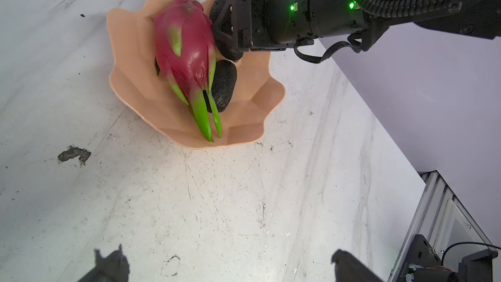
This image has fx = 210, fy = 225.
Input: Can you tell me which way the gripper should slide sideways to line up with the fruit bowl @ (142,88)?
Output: Left.
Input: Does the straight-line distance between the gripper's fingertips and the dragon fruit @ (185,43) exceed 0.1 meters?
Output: Yes.
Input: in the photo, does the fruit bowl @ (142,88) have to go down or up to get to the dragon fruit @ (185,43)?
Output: Up.
